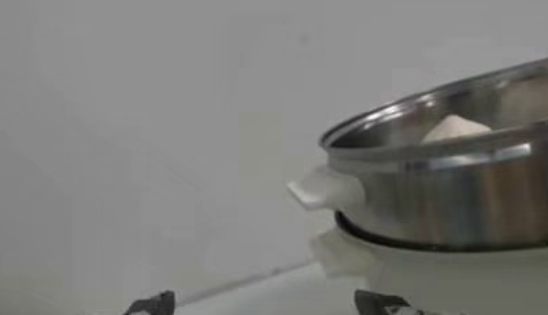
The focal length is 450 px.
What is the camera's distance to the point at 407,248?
0.307m

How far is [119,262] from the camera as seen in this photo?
65.6cm

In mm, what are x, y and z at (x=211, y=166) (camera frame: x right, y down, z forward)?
(-92, 14, 657)

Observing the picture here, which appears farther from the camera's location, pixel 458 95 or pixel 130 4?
pixel 130 4

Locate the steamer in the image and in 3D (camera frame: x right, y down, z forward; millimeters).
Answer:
[513, 199], at (136, 24, 264)

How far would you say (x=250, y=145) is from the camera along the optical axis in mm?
661

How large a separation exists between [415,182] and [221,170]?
40.5cm

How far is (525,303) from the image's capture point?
0.281 m

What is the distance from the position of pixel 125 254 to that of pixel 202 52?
315mm

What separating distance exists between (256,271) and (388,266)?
39.2 centimetres

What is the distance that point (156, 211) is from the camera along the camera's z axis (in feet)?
2.145

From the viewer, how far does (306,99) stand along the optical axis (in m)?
0.664

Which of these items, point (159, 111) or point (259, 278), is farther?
point (259, 278)

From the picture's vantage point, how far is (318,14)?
2.131 ft

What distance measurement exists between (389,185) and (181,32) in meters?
0.422

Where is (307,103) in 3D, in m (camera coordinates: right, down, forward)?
(0.047, -0.077, 0.665)

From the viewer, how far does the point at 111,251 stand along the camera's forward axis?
0.651 meters

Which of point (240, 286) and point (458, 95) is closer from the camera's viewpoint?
point (458, 95)
